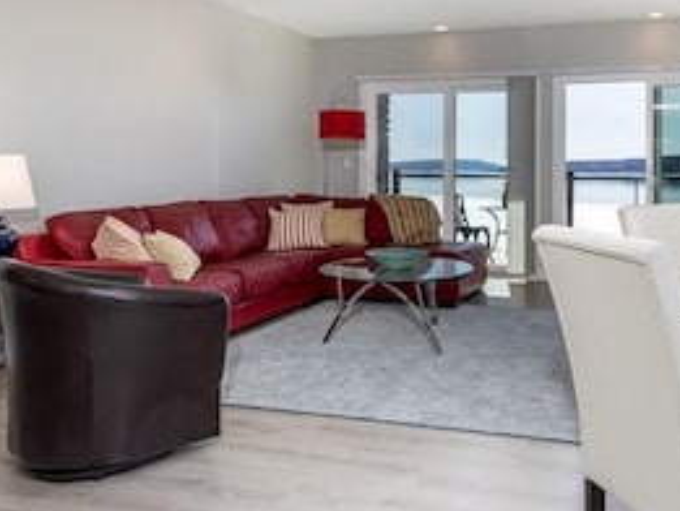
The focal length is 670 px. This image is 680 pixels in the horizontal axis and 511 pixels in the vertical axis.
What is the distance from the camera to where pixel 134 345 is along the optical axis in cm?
267

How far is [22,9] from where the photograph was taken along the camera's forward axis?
172 inches

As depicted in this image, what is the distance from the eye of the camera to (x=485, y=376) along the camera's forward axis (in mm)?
3495

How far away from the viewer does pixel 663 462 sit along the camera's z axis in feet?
4.15

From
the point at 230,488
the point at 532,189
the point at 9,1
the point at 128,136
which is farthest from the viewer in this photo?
the point at 532,189

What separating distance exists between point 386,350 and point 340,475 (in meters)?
1.57

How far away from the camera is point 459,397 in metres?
3.22

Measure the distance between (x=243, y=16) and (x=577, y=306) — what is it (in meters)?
5.52

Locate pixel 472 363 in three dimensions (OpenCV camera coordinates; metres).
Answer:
(0.77, 0.60, 3.73)

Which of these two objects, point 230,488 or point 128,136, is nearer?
point 230,488

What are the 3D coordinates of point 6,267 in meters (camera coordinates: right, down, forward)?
(-1.10, 0.02, 2.65)

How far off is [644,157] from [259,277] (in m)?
3.82

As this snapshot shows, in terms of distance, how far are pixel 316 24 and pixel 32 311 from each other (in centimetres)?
479

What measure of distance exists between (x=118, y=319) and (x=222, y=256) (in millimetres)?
2675

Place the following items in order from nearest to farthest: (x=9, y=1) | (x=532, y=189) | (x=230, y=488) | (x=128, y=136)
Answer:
(x=230, y=488) < (x=9, y=1) < (x=128, y=136) < (x=532, y=189)

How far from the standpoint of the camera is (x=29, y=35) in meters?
4.41

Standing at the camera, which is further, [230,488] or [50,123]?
[50,123]

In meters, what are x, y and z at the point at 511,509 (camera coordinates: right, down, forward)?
(0.57, 0.82, 2.17)

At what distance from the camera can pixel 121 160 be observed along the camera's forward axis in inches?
202

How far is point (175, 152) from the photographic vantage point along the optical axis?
5.65 metres

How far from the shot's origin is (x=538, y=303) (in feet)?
17.3

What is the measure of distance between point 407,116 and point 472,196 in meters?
1.13

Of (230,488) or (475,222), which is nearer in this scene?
(230,488)
